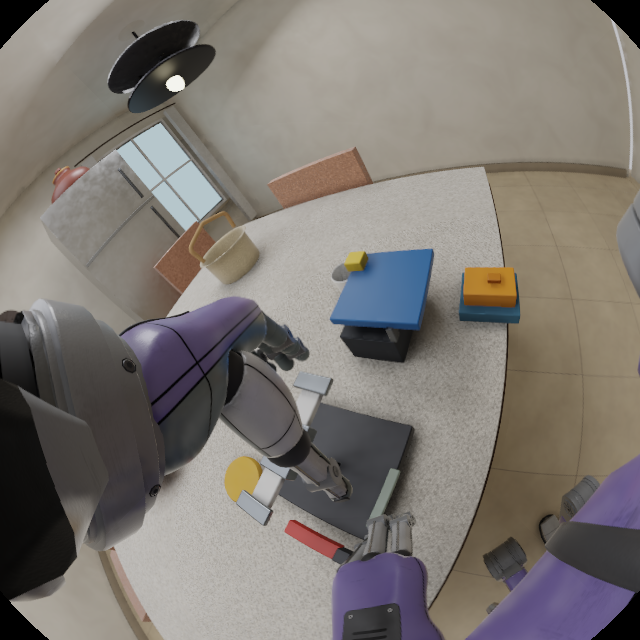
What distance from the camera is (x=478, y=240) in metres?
0.434

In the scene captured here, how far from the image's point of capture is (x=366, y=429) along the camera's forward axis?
1.026 ft

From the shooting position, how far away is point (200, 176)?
2804mm

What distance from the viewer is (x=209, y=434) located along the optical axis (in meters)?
0.068

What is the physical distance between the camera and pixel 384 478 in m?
0.259

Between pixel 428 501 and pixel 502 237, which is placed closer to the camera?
pixel 428 501

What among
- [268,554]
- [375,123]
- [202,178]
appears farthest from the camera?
[202,178]

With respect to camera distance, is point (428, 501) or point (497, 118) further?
point (497, 118)

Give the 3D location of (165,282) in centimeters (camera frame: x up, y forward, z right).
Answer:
(30.1, 175.3, -124.0)

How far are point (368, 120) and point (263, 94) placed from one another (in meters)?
1.185

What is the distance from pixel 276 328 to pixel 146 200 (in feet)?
7.020

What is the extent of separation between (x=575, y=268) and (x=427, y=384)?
4.687ft

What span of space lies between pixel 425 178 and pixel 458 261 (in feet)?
1.465

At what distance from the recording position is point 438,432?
0.920 feet

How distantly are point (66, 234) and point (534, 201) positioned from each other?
341.5cm

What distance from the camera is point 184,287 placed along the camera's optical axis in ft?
5.309

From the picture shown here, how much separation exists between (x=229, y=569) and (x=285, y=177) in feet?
4.153

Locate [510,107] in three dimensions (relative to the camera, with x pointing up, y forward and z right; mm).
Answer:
(1776, 1127, 1592)

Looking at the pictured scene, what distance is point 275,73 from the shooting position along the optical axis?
1.650 metres

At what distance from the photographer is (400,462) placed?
0.865ft

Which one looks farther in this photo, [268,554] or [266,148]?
[266,148]

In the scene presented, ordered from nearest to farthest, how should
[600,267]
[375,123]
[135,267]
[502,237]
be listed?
[600,267]
[502,237]
[135,267]
[375,123]

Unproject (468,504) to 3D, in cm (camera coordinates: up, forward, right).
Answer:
(-21.5, 20.3, 17.3)
